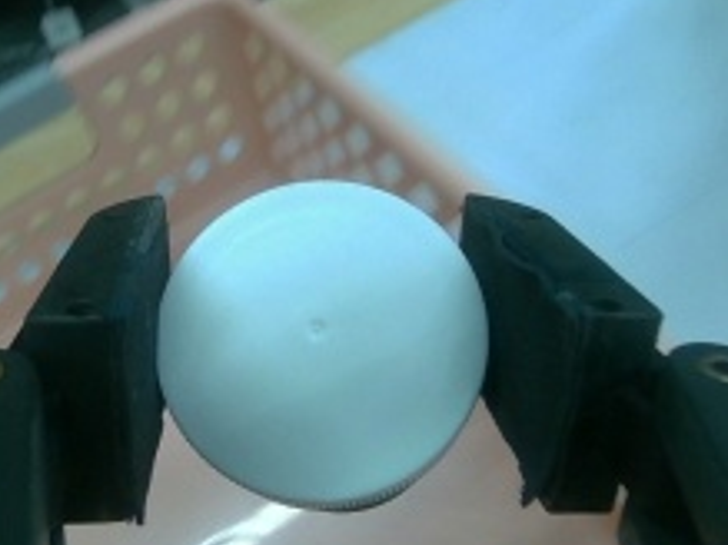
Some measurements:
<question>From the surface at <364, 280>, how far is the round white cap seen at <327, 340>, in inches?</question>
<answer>around 0.4 inches</answer>
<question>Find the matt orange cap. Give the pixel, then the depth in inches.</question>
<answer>I can't answer that: there isn't a matt orange cap in the photo.</answer>
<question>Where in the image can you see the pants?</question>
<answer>This photo doesn't show any pants.</answer>
